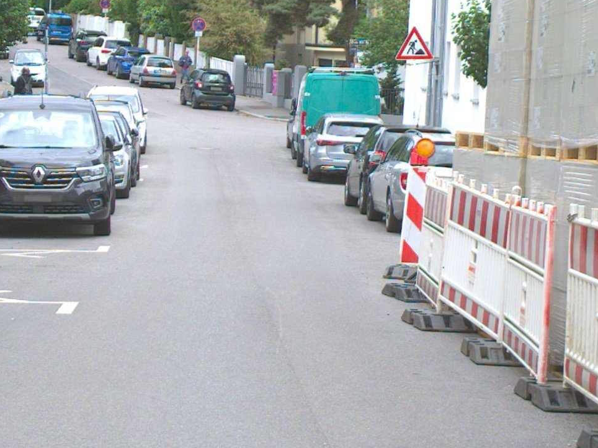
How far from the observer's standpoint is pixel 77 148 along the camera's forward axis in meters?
26.9

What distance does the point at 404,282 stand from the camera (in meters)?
20.8

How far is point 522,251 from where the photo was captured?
14.3 meters

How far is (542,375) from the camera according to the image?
44.8 feet

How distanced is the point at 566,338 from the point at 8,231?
16334mm

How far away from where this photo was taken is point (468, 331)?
1608 centimetres

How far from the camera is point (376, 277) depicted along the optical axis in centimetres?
2149

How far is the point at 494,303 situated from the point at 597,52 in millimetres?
2489

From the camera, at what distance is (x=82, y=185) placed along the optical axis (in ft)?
85.8

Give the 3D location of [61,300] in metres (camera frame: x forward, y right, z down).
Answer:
(17.90, -2.00, 0.64)

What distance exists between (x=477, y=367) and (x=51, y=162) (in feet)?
43.3

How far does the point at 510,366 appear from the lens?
13915 millimetres

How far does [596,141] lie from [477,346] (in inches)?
100

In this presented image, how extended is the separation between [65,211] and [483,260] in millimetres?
11529

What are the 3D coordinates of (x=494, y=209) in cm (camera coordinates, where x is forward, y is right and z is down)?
(1527, 140, -11)

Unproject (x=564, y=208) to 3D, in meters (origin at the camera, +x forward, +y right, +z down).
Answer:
(13.92, 1.72, -0.10)

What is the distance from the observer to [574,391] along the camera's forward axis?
12034mm
